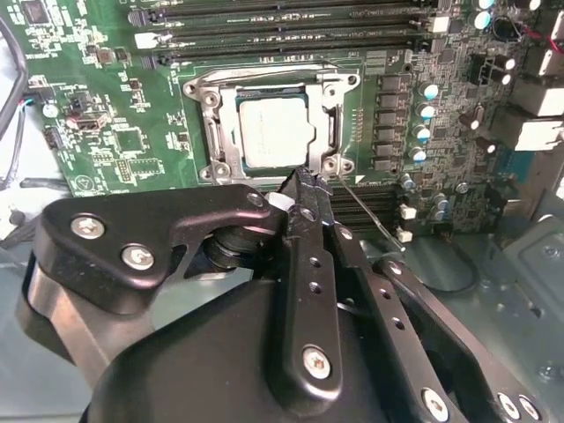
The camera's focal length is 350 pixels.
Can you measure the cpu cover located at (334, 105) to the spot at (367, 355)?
16.1 cm.
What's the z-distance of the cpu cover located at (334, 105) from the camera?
20.8 cm.
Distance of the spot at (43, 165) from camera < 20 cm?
No.
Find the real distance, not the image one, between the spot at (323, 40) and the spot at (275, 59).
2.8 cm.
